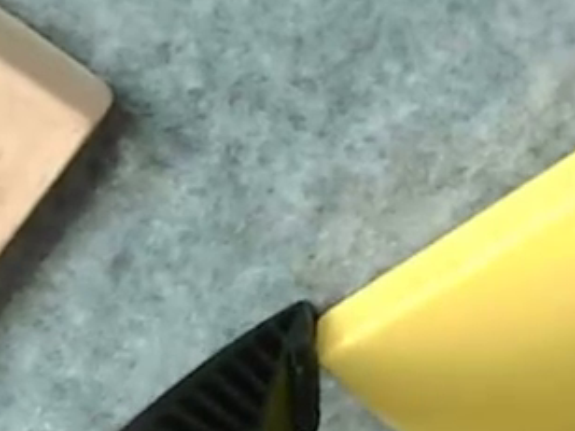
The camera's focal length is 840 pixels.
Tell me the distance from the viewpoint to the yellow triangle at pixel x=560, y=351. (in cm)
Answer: 10.7 centimetres
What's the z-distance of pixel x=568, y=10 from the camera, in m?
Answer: 0.089 metres
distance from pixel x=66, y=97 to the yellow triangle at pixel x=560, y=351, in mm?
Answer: 68 millimetres
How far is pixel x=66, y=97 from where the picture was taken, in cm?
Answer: 9.5 centimetres
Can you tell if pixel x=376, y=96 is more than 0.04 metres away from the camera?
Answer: yes
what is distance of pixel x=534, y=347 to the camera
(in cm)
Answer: 10.7 centimetres
